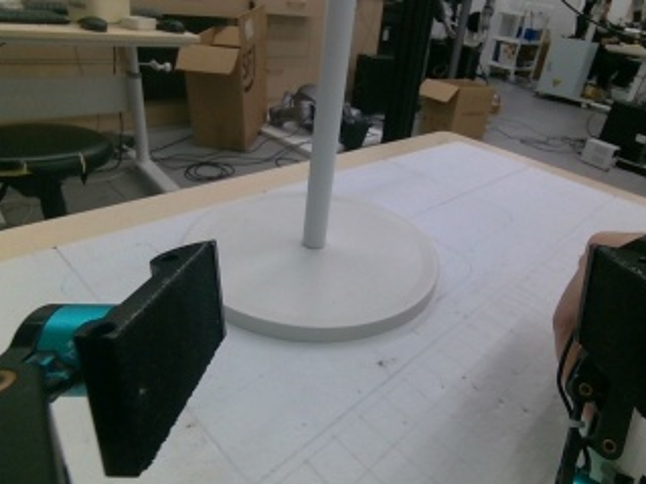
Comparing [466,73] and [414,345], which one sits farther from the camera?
[466,73]

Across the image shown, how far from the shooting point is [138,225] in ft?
1.281

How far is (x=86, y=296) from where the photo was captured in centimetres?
30.5

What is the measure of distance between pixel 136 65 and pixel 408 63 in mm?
1071

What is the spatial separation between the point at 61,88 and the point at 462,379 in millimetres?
1909

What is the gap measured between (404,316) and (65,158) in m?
0.985

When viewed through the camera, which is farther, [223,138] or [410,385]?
[223,138]

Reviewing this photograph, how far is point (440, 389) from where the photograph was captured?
0.839 feet

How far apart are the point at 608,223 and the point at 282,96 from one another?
8.998ft

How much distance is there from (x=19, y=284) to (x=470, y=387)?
304mm

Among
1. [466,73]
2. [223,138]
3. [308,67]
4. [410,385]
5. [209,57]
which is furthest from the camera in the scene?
[466,73]

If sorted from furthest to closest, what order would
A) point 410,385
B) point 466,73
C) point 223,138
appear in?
point 466,73, point 223,138, point 410,385

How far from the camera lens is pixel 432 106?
9.511 ft

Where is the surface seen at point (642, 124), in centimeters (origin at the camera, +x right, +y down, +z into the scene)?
(204.8, -75.3, 264.7)

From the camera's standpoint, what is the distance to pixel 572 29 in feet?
15.567

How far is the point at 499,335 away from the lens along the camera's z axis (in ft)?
0.995

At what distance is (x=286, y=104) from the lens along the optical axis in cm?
284.2

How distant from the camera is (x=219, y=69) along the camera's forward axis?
6.857 feet

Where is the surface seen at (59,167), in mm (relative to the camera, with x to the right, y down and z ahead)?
(-579, -165, 1013)

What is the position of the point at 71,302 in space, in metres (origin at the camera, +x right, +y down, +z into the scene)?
(-0.166, 0.041, 0.304)

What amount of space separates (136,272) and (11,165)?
84.0 cm

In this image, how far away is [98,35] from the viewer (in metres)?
1.320

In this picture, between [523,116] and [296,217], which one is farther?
[523,116]
